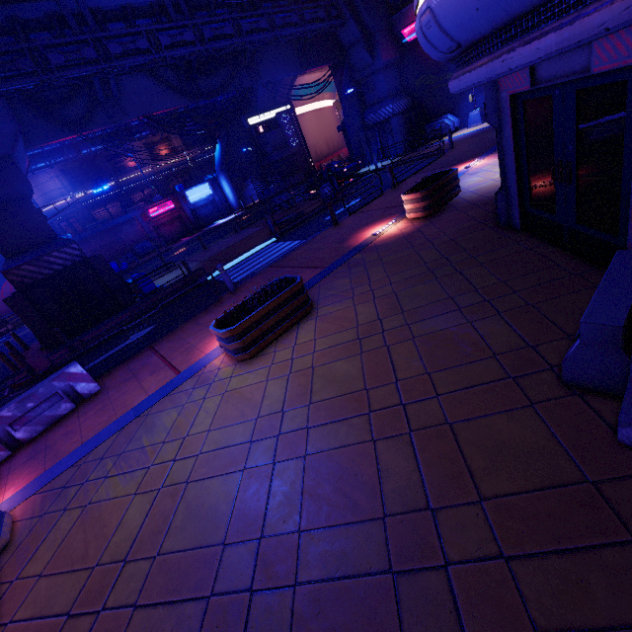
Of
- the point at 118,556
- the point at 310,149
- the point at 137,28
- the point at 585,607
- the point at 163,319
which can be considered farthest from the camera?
the point at 310,149

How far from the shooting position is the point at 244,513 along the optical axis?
3.62 metres

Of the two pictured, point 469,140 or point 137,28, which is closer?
point 137,28

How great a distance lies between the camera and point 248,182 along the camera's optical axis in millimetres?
42250

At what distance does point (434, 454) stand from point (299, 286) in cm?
452

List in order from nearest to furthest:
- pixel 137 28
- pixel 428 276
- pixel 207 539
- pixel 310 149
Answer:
pixel 207 539 < pixel 428 276 < pixel 137 28 < pixel 310 149

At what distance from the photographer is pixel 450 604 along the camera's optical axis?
2.34m

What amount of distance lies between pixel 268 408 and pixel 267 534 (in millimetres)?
1927

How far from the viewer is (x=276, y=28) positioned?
62.2 ft

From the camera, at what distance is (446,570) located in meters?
2.51

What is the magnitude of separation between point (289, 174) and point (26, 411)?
40022 millimetres

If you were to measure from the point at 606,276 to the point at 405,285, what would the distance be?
3.59 m

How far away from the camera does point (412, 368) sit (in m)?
4.56

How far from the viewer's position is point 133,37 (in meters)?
15.0

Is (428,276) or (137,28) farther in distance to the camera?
(137,28)

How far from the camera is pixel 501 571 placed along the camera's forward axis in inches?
94.0

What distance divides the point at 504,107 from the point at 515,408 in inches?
225

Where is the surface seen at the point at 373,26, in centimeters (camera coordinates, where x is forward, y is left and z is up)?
(2238, -409, 2052)

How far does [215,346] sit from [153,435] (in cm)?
266

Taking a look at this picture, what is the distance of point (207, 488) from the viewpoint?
4.13 meters

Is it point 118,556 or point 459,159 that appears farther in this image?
point 459,159

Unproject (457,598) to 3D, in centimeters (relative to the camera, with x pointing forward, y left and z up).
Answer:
(235, -105, -210)

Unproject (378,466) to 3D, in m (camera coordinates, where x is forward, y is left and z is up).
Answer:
(3.48, -0.69, -1.66)
